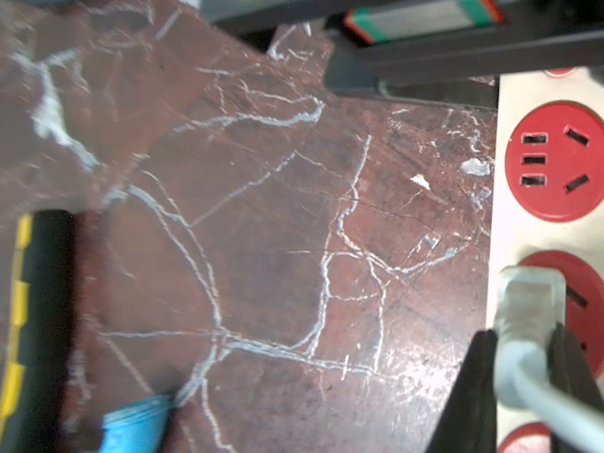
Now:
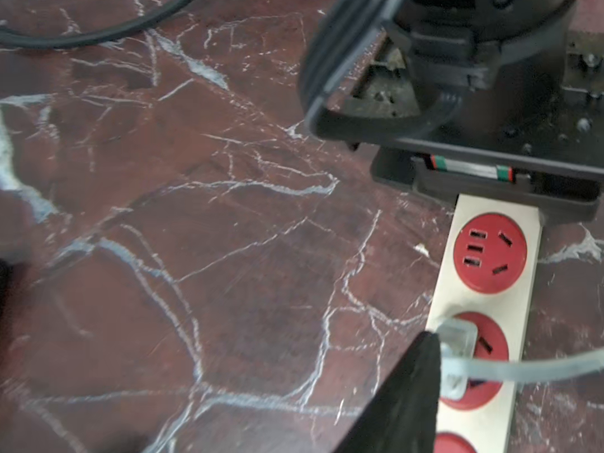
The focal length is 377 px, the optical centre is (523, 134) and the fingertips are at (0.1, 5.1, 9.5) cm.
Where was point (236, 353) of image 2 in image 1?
[246, 299]
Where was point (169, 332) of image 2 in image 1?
[191, 276]
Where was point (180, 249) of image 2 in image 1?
[190, 193]
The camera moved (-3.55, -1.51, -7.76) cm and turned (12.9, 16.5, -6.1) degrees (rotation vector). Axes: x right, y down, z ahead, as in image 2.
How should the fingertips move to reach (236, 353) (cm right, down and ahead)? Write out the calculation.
Same point in image 1: (246, 299)
Lens distortion: small
With the camera's turn undone = (246, 299) rotated by (-12.9, -16.5, 6.1) degrees = (-87, 449)
Shift in x = -87 − 236 = -323 px
Pixels from centre = -87 − 523 = -610 px
Depth = (focal length × move right − pixels from centre × move ahead) / shift = (377 × (-3.55) − (-610) × (-7.76)) / (-323) = (-1338.35 − 4733.6) / (-323) = -6071.95 / (-323) = 18.8 cm
Right of the camera ≈ -14.4 cm
Down from the camera ≈ 10.2 cm
From the fingertips = (right, down, depth) − fingertips = (-14.4, 10.2, 18.8) − (0.1, 5.1, 9.5) = (-14.5, 5.1, 9.3) cm
Between the fingers? no
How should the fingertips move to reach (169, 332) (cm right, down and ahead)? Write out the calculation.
Same point in image 1: (191, 276)
Lens distortion: small
With the camera's turn undone = (191, 276) rotated by (-12.9, -16.5, 6.1) degrees = (-196, 413)
Shift in x = -196 − 169 = -365 px
Pixels from centre = -196 − 523 = -719 px
Depth = (focal length × move right − pixels from centre × move ahead) / shift = (377 × (-3.55) − (-719) × (-7.76)) / (-365) = (-1338.35 − 5579.44) / (-365) = -6917.79 / (-365) = 19.0 cm
Right of the camera ≈ -17.9 cm
Down from the camera ≈ 9.3 cm
From the fingertips = (right, down, depth) − fingertips = (-17.9, 9.3, 19.0) − (0.1, 5.1, 9.5) = (-18.0, 4.2, 9.5) cm
Between the fingers? no
